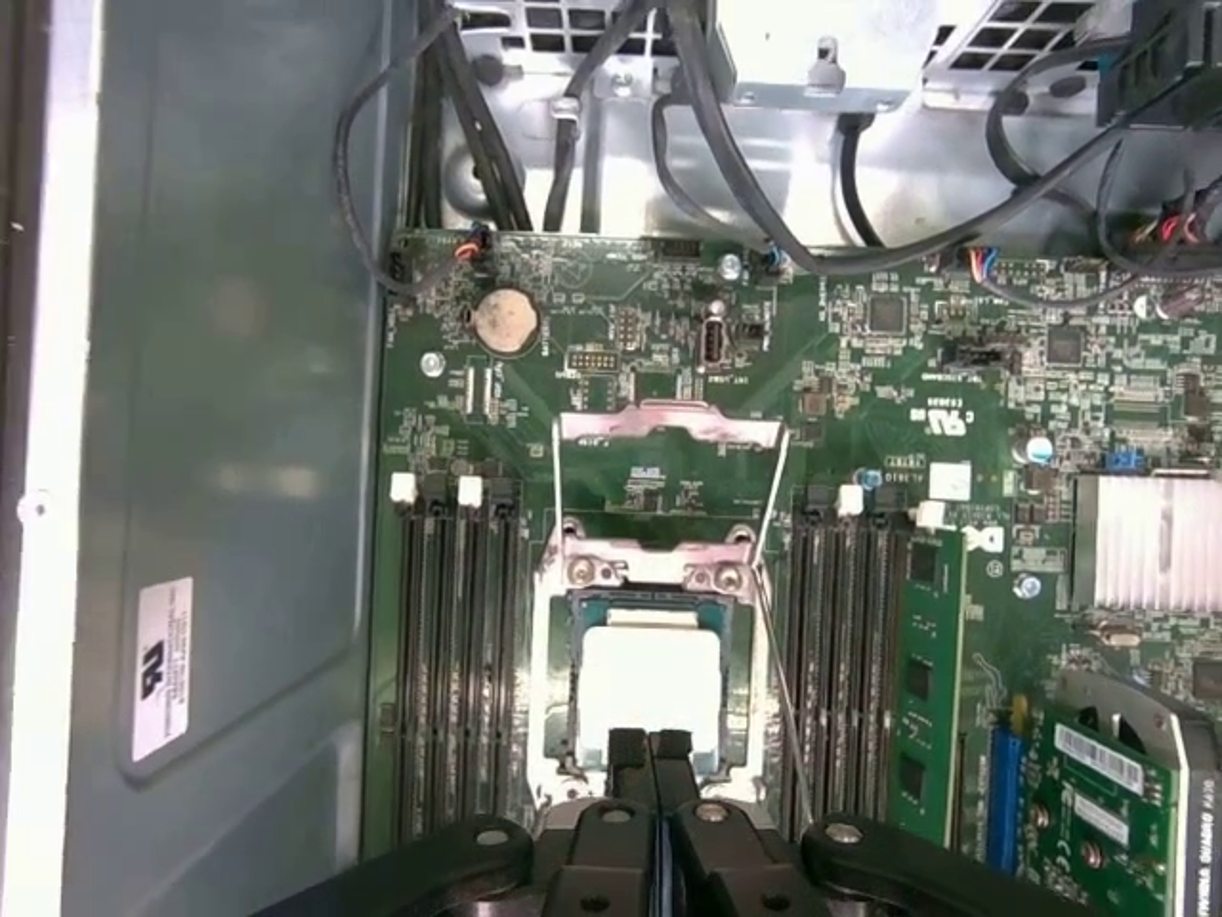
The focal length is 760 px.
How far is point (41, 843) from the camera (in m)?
0.097
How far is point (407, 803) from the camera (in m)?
0.242
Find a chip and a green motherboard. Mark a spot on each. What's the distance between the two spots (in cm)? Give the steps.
Chip: pixel (888, 310), depth: about 24.4 cm
Green motherboard: pixel (905, 421), depth: about 24.4 cm
Offset across the image: about 3.6 cm
Depth offset = 24.4 - 24.4 = 0.0 cm
Straight-line distance = sqrt(offset across the image^2 + depth offset^2) = sqrt(3.6^2 + 0.0^2) = 3.6 cm
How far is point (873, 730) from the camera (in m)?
0.240
